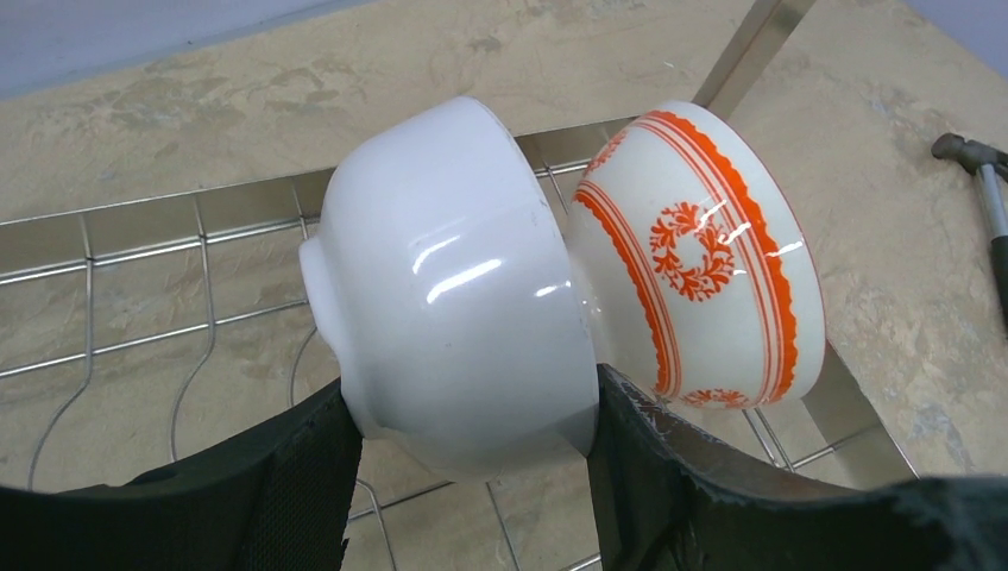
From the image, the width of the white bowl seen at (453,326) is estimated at 0.056 m.
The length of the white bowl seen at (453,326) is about 0.084 m.
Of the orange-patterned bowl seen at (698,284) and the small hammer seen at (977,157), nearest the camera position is the orange-patterned bowl.
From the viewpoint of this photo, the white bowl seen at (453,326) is 0.102 m away.
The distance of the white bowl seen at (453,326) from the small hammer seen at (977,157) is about 0.449 m.
